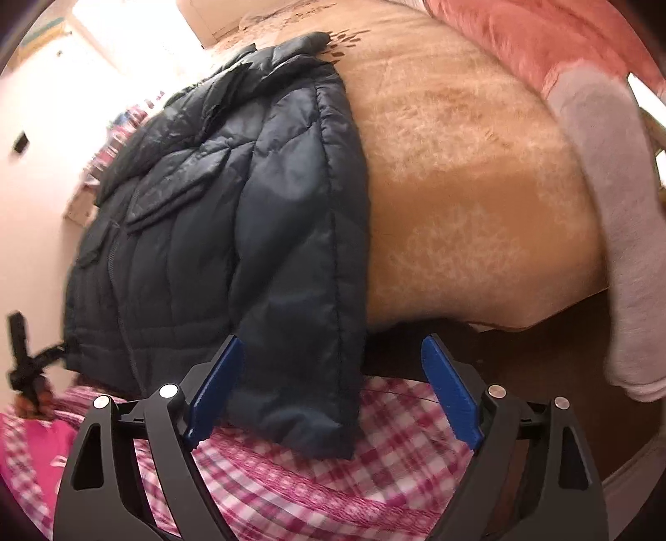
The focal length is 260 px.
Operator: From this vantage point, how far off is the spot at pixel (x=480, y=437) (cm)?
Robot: 5.3 centimetres or so.
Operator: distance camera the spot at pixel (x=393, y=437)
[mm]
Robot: The depth is 112 millimetres.
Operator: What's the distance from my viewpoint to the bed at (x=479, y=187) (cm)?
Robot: It's about 13.5 centimetres away.
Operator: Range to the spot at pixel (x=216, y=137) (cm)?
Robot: Approximately 21.4 centimetres.
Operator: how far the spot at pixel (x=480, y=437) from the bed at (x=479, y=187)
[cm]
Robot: Around 13.9 centimetres, point to point.
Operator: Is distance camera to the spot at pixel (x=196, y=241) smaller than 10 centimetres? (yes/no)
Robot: no
